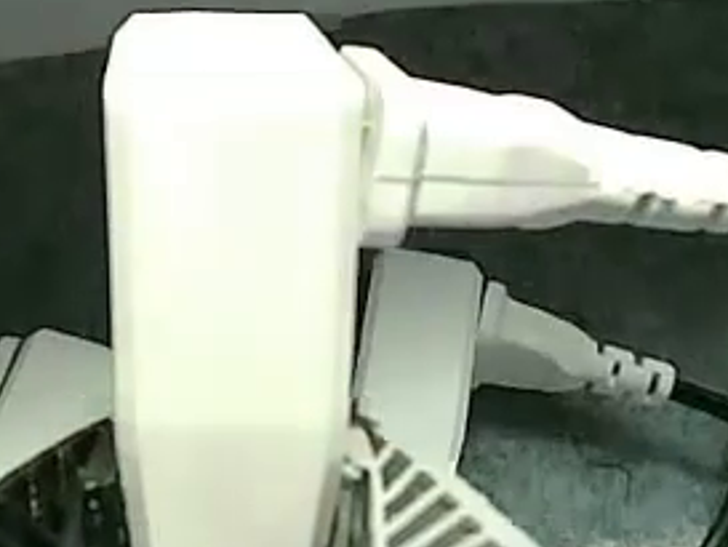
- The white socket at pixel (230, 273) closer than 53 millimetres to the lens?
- no
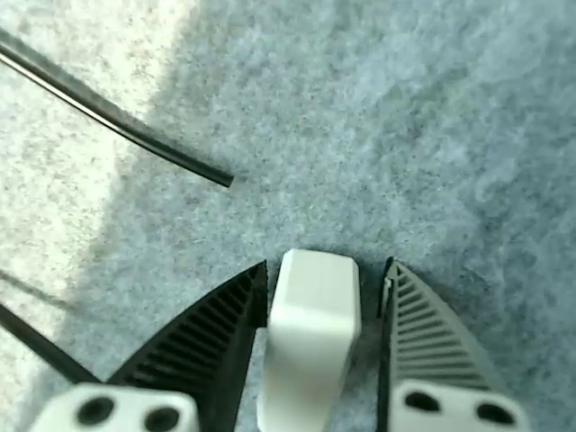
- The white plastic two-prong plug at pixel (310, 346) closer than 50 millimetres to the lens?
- no
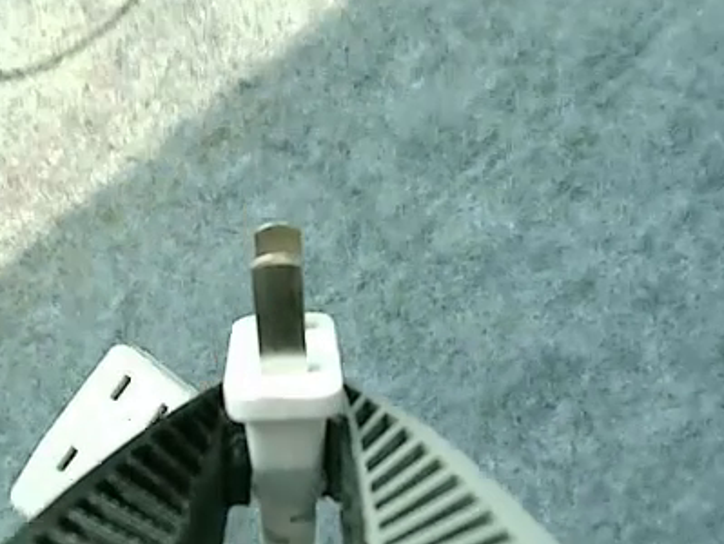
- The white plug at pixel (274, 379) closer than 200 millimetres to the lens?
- yes
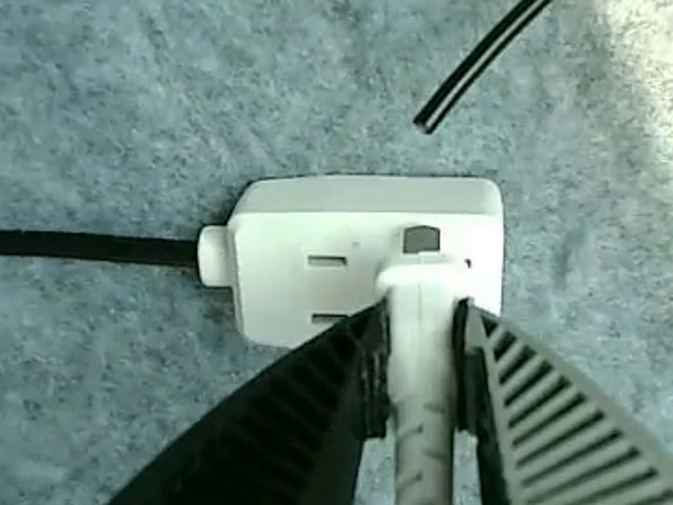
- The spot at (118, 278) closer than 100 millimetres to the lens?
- no
